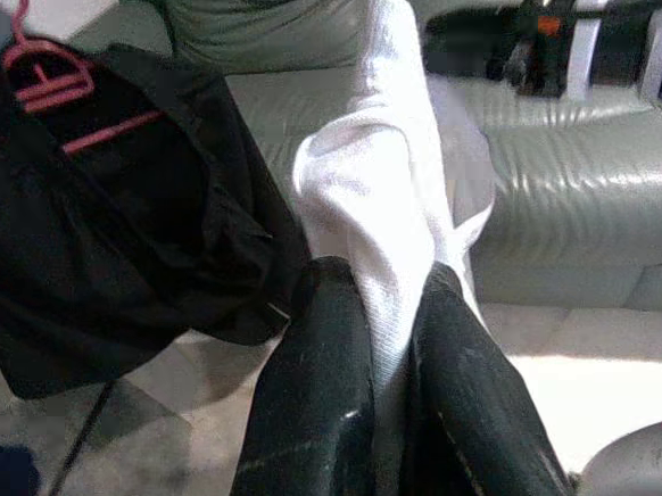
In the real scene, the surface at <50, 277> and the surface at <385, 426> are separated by 0.537 meters, point to point.
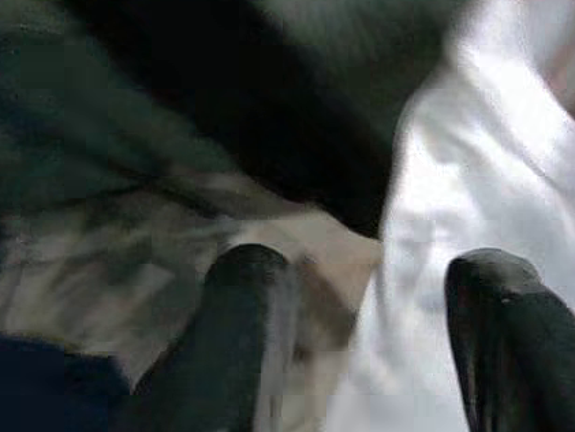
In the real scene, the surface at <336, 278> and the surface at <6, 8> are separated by 0.669 meters, point to point.
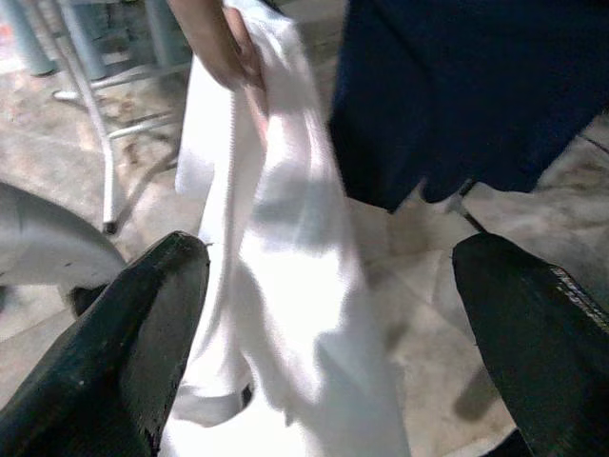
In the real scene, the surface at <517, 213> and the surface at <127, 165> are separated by 1.095 meters, point to point.
